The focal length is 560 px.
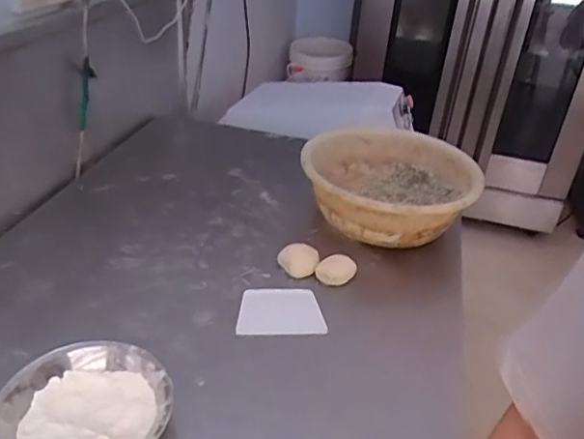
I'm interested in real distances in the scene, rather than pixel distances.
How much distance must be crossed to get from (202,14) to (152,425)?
48.99 inches

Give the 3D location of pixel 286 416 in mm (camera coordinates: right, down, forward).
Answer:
(-7, 243, 687)

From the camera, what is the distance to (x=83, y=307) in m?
0.803

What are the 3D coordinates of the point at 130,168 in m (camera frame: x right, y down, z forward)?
(-0.329, -0.103, 1.134)

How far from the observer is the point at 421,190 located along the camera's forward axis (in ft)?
3.632

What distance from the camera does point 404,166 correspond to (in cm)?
115.5

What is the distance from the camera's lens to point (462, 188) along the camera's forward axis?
3.346ft

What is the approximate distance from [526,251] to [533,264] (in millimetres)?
58

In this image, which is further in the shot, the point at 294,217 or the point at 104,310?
the point at 294,217

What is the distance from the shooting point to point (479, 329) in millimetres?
827

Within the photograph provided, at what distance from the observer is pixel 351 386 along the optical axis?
2.378 ft

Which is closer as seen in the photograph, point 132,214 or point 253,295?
point 253,295

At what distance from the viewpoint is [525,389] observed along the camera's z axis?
387 millimetres

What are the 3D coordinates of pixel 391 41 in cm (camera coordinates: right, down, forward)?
(38.3, -68.6, 214.2)

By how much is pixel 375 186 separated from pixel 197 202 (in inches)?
14.56

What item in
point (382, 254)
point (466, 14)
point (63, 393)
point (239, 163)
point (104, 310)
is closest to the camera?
point (63, 393)

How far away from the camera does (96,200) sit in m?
1.042

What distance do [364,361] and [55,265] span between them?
0.496 metres

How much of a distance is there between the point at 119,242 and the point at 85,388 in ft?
1.049

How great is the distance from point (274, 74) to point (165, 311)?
1.777m

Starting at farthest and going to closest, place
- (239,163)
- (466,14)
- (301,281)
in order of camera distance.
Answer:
1. (466,14)
2. (239,163)
3. (301,281)

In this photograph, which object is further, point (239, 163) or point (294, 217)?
point (239, 163)

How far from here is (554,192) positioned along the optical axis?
2.184m
